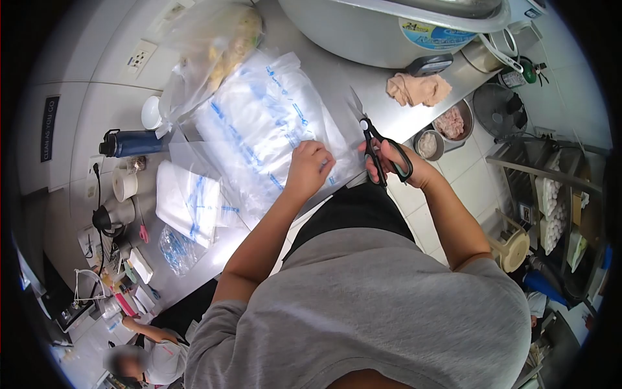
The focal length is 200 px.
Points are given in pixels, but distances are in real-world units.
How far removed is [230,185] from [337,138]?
0.294m

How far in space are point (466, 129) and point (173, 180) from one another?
5.221 ft

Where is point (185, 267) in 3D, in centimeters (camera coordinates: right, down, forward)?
(-49.7, 26.4, 61.8)

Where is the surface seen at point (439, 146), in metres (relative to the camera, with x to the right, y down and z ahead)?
(0.789, -0.335, 1.031)

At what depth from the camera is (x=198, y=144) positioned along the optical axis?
1.595 feet

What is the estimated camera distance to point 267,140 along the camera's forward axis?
44.9 cm

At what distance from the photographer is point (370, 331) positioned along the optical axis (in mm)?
136

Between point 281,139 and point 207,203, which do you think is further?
point 207,203

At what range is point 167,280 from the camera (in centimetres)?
105.5

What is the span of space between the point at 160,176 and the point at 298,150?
1.658ft

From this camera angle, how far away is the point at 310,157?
384 millimetres

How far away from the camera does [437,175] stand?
0.304 m

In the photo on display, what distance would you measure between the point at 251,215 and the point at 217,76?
14.51 inches

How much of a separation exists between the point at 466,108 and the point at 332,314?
4.608 ft

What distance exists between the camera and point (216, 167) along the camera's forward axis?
49.1cm

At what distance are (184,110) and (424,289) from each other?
506mm

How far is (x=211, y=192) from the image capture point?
508 millimetres

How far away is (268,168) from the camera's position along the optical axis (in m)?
0.471

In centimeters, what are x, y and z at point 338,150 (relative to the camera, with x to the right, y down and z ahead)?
(5.6, -10.8, 43.1)
